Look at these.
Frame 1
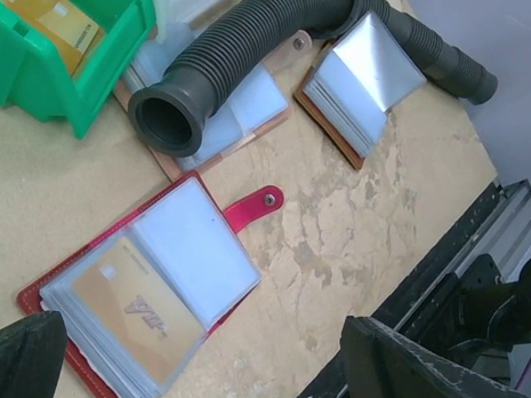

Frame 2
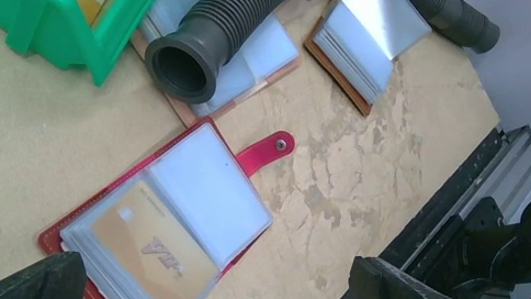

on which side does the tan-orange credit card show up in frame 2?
left
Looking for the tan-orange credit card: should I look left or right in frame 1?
left
